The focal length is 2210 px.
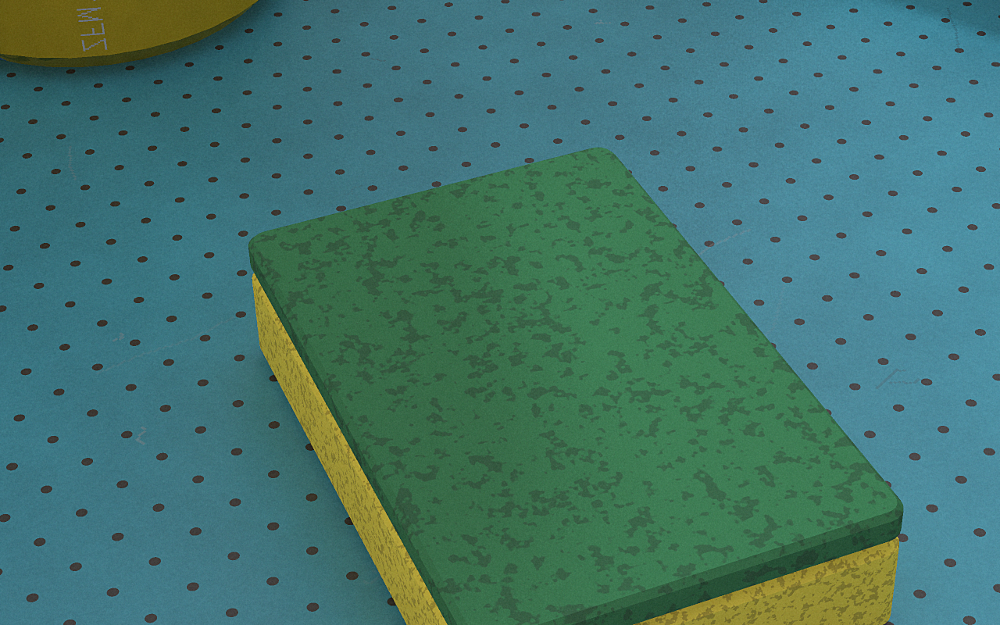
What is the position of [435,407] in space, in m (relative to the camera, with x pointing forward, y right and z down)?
(0.341, -0.010, 0.015)

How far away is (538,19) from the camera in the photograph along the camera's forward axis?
1.576 ft

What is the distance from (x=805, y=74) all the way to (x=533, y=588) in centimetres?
18.4

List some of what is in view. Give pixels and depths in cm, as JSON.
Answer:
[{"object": "sponge", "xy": [565, 413], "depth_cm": 33.9}]

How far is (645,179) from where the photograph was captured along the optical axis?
432 millimetres

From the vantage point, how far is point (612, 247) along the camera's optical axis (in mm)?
373

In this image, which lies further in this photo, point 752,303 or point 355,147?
point 355,147

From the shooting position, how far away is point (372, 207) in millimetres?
383

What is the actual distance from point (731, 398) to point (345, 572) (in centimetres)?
6.7

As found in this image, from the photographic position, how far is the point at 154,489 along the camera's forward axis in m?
0.364

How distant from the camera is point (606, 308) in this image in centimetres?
35.9

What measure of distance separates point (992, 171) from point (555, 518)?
0.152 m

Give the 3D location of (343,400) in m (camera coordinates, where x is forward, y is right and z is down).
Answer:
(0.343, -0.024, 0.014)

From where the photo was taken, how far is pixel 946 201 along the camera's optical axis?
424 millimetres

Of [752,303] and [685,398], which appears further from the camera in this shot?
[752,303]

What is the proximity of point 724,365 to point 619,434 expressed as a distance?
24 mm

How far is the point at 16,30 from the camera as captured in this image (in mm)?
458

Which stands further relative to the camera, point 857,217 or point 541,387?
point 857,217
